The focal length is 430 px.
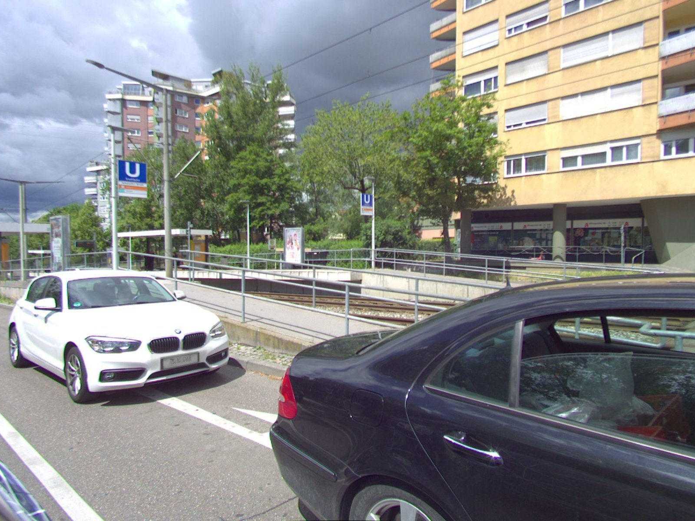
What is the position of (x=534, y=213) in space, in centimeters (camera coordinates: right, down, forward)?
(1253, -306, 2910)

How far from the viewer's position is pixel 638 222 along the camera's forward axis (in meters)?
25.3

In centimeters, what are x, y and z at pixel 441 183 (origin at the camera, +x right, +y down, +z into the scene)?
(517, -409, 2376)

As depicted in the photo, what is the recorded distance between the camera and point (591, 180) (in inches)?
918

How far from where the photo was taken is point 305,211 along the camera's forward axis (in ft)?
181

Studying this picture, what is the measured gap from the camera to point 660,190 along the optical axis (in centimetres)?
2122

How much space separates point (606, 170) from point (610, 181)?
1.90ft

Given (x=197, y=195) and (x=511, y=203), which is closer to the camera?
(x=511, y=203)

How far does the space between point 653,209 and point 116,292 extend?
25.4m

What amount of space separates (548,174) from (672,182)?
580cm

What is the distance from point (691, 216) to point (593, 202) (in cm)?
453

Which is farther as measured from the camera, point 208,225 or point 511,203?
point 208,225

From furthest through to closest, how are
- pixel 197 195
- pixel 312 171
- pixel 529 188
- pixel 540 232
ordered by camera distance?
pixel 197 195 > pixel 312 171 > pixel 540 232 > pixel 529 188

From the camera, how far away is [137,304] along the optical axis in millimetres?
5515

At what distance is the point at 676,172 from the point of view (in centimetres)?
2078

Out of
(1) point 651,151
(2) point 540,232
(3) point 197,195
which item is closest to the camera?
(1) point 651,151

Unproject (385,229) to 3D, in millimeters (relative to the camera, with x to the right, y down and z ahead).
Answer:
(2632, -2081, 30338)

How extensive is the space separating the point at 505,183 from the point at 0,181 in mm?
43462

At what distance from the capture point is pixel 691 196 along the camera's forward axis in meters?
21.4

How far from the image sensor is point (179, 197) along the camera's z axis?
184 feet

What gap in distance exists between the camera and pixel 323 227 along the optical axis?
55138 millimetres

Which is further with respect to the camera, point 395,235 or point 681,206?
point 395,235

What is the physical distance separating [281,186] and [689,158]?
1671 inches
